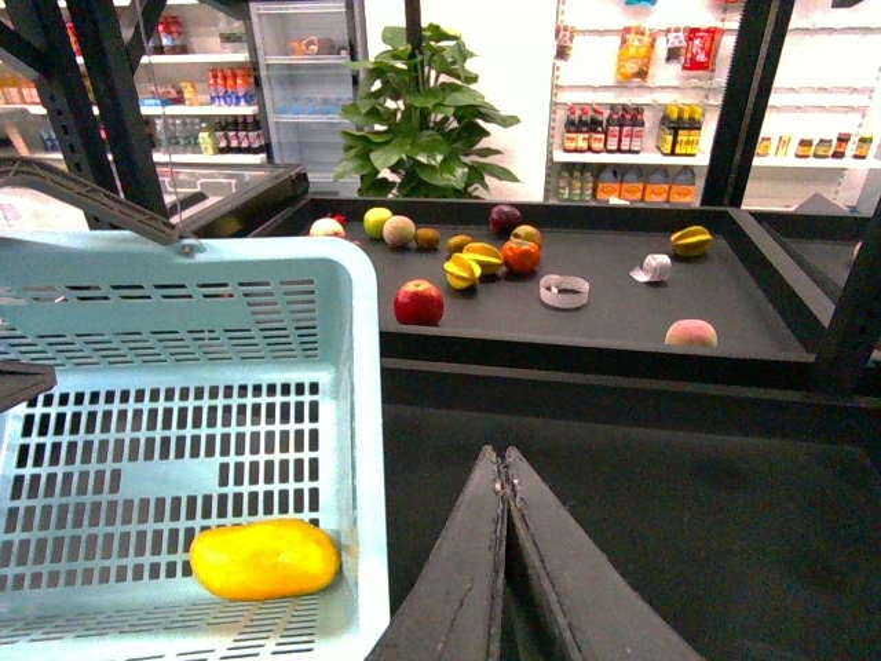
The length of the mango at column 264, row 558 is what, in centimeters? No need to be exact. 12
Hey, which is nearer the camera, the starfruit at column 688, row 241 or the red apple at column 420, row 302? red apple
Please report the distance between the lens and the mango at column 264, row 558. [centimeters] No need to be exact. 44
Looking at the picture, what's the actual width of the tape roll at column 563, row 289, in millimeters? 99
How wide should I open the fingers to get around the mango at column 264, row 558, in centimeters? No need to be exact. 6
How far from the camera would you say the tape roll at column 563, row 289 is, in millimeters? 1128
